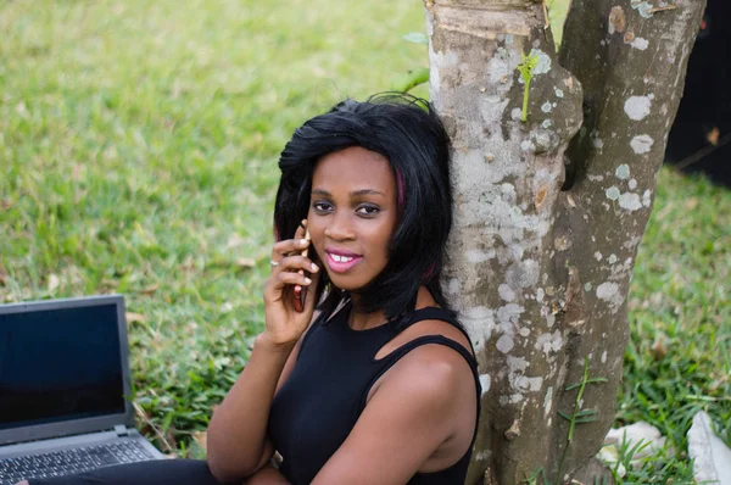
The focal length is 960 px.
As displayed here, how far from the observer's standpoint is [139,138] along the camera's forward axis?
232 inches

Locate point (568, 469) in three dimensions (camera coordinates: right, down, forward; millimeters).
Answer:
(630, 705, 2977)

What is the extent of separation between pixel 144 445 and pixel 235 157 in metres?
2.88

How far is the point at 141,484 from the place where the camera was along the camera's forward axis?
8.66 feet

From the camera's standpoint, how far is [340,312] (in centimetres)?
265

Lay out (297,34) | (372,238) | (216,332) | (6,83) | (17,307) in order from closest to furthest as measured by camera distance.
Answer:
(372,238) → (17,307) → (216,332) → (6,83) → (297,34)

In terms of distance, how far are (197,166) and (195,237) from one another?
80 cm

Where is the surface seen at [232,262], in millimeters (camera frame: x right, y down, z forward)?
(-676, 102, 4859)

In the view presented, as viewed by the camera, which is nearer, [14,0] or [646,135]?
[646,135]

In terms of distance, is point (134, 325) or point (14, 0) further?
point (14, 0)

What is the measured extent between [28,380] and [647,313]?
2680 millimetres

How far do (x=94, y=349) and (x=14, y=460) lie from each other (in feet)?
1.49

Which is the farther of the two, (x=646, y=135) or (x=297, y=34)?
(x=297, y=34)

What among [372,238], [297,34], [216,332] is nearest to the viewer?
[372,238]

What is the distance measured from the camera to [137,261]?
185 inches

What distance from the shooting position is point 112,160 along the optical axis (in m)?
5.64

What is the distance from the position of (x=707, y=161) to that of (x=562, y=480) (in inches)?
148

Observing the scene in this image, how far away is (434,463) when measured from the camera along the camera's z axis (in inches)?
93.4

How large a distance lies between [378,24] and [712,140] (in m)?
3.58

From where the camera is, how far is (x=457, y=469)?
7.98 ft

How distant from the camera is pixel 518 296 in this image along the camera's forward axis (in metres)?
2.66

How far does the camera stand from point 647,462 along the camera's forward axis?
334cm

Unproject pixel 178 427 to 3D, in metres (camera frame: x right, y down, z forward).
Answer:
(-0.72, 0.71, 3.70)
